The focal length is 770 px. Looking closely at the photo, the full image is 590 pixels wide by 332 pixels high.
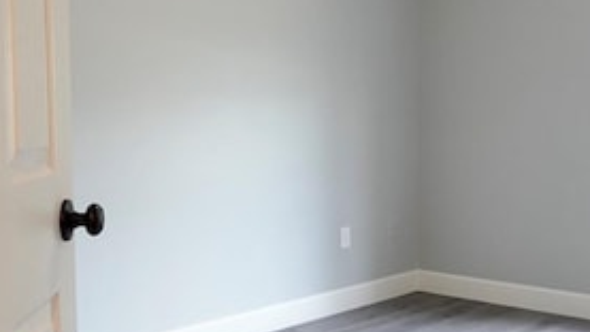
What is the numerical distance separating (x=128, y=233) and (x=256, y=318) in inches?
36.4

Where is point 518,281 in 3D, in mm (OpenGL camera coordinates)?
(1360, -705, -4578)

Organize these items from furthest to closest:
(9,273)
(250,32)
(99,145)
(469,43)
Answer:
(469,43)
(250,32)
(99,145)
(9,273)

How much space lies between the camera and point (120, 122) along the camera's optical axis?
3.47 meters

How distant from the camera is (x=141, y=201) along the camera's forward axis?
141 inches

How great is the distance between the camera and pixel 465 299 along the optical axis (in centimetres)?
480

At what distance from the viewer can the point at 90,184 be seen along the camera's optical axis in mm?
3360

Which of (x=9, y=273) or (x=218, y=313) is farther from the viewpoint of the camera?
(x=218, y=313)

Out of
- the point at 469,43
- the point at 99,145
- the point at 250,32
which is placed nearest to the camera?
the point at 99,145

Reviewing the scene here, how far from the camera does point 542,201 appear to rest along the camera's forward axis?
4461mm

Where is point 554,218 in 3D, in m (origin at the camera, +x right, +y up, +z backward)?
(1.52, -0.31, -4.41)

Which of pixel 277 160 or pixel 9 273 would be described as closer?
pixel 9 273

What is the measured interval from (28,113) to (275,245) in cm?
317

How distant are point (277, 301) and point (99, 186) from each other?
129 cm

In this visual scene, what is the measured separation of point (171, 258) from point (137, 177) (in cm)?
44

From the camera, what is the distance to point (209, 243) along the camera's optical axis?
3876 mm

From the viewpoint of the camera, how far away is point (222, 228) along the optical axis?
394 centimetres

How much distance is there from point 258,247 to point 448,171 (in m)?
1.51

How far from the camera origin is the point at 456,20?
482cm

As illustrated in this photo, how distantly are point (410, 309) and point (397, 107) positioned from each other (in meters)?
1.29

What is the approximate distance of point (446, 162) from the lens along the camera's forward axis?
4.95m

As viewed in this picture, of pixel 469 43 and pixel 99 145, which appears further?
pixel 469 43

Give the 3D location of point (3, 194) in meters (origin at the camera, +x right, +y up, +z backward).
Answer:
(-0.36, -0.04, -0.97)
